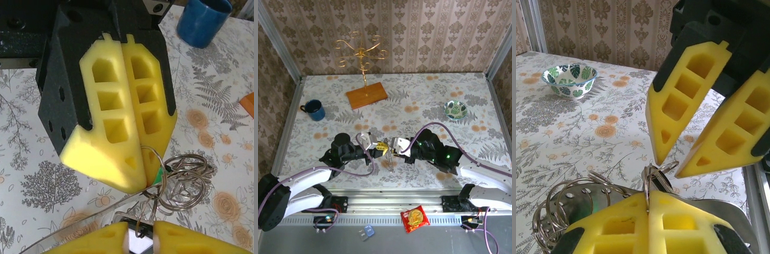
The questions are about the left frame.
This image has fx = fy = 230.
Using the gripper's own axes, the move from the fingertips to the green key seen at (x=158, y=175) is 0 inches to the right, 0 inches up and 1 inch forward.
